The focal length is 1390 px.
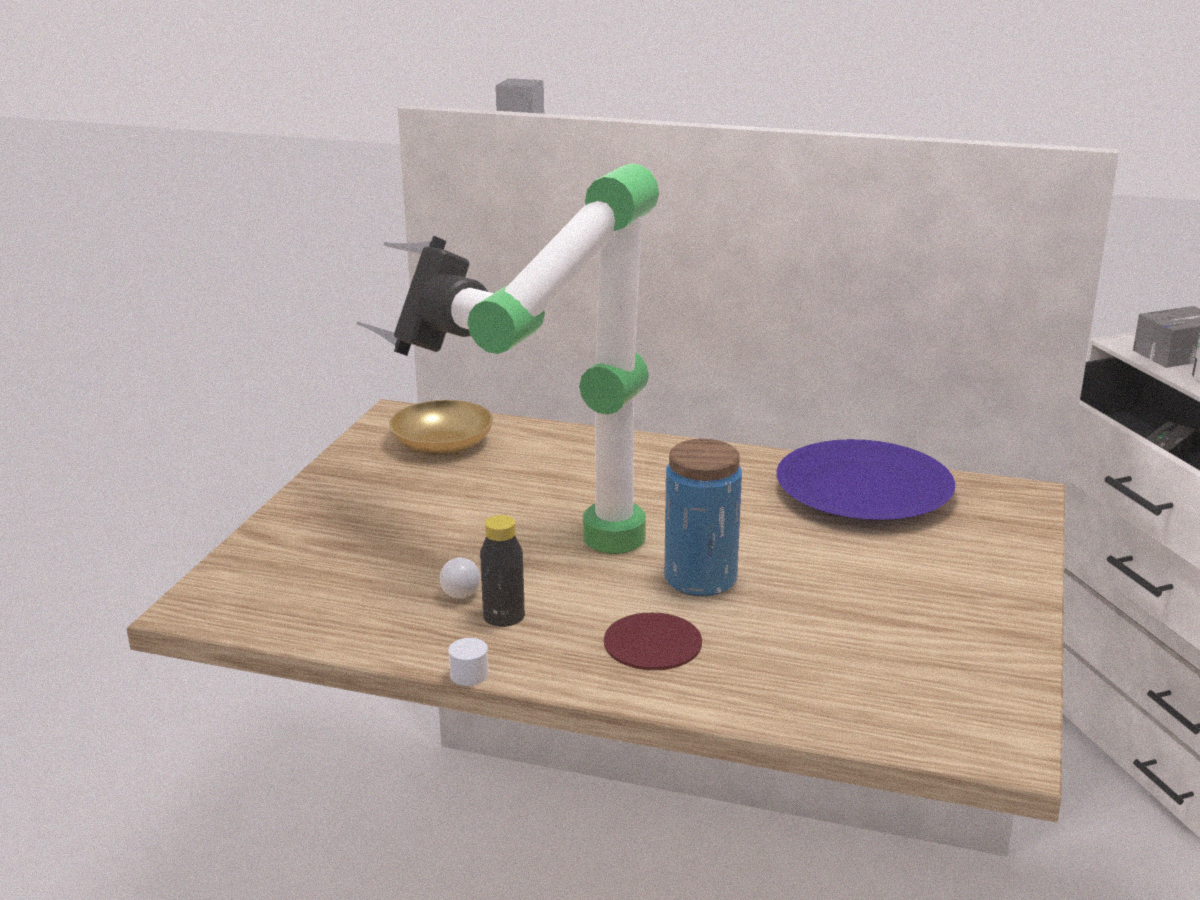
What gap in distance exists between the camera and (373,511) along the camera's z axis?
1639mm

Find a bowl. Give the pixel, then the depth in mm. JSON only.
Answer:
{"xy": [441, 426], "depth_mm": 1838}

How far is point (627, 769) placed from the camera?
2273 millimetres

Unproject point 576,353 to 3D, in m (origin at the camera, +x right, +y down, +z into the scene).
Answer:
(-0.034, -0.138, 1.978)

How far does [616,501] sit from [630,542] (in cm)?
5.0

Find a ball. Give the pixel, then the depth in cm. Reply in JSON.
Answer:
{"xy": [460, 578], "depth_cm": 143.8}

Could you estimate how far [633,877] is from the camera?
2.09 meters

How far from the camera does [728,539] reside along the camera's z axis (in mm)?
1438

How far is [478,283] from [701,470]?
0.988ft

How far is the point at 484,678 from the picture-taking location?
52.30 inches

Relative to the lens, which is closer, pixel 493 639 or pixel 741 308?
pixel 493 639

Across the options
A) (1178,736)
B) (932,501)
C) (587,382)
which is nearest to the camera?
(587,382)

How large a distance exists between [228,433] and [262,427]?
0.283 ft

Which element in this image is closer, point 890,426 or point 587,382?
point 587,382

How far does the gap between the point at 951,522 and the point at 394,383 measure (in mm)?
2417

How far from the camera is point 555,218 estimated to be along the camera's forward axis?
1.90 m

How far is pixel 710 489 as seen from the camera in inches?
55.21

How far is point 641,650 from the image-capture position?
1.37 m

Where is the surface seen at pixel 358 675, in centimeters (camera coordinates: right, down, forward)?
(-23.6, 22.0, 135.2)
